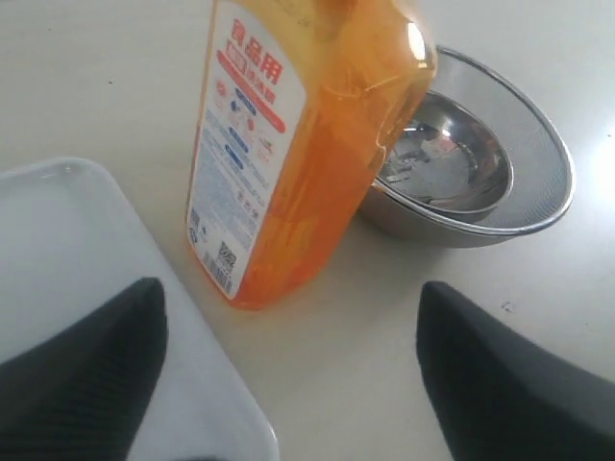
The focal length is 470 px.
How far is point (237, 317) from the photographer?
1.032ft

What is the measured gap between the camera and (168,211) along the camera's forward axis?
355mm

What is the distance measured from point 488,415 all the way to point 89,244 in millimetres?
294

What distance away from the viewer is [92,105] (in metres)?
0.405

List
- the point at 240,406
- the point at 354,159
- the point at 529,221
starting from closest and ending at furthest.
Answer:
the point at 354,159 < the point at 240,406 < the point at 529,221

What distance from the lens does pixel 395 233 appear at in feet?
1.193

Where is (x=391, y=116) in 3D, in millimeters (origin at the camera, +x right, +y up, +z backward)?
(39, 41, -211)

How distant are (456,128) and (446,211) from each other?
4.87 inches

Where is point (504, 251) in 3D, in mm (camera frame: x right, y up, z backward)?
(173, -37, -413)

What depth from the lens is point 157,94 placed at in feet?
1.424

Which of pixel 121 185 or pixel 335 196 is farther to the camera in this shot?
pixel 121 185

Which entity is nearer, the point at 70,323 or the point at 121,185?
the point at 70,323

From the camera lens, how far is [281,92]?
0.190 m

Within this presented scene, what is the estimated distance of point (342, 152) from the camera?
8.30 inches

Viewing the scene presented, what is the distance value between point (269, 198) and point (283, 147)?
33 millimetres

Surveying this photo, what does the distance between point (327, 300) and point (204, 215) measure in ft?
0.360

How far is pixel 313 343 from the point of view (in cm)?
31.5

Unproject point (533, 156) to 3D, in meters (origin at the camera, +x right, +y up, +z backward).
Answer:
(0.198, 0.046, -0.414)

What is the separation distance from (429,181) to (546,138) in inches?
4.52

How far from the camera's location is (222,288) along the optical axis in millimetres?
314

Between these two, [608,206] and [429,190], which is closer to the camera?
[429,190]

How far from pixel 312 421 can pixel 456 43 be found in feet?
1.748

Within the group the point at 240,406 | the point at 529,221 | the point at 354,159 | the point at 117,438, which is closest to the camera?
the point at 117,438
